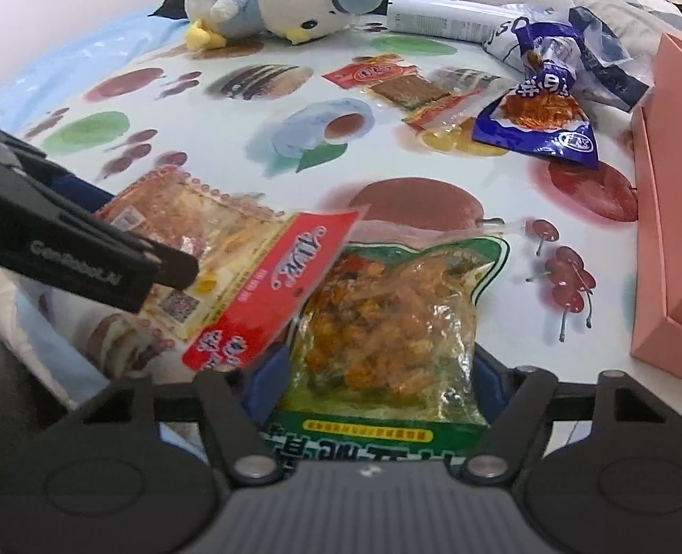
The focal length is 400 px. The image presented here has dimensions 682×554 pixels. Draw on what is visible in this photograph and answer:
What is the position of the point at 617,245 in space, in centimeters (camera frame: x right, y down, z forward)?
(17.7, -1.9, 20.8)

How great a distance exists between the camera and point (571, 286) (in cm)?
18.6

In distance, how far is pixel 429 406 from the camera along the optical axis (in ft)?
0.38

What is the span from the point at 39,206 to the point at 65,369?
0.10m

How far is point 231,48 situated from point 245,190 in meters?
0.33

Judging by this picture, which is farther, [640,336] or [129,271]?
[640,336]

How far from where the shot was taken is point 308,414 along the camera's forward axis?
0.12 metres

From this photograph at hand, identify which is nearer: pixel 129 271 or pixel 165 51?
pixel 129 271

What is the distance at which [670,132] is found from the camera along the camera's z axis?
7.37 inches

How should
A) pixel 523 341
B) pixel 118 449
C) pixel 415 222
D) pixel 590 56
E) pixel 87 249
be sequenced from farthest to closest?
1. pixel 590 56
2. pixel 415 222
3. pixel 523 341
4. pixel 87 249
5. pixel 118 449

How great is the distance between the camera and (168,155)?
0.27m

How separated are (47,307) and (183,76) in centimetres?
31.4

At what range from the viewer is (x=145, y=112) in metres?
0.32

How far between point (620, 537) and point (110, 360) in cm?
19.6

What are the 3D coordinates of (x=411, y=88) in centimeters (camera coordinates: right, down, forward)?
(6.4, -17.7, 33.8)

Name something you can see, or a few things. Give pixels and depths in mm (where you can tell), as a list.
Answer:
- green-edged snack packet (392,323): 134 mm
- red-edged clear snack packet (265,286)
- white tube (440,14): 419 mm

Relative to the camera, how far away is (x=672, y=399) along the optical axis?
13.7 cm

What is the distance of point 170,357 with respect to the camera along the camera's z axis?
0.538 ft
